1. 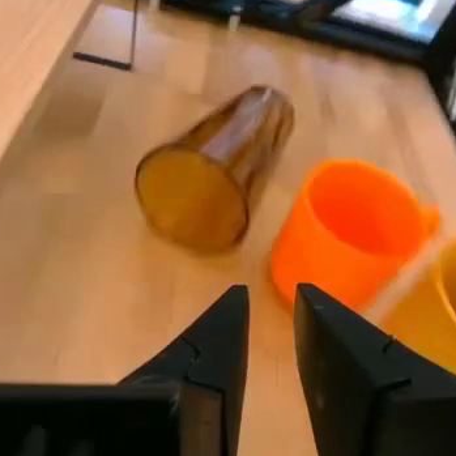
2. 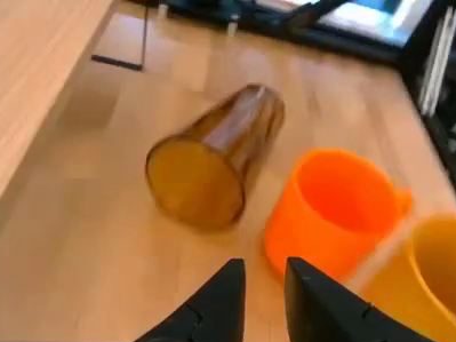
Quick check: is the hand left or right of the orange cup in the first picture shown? Left.
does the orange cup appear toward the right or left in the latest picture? Right.
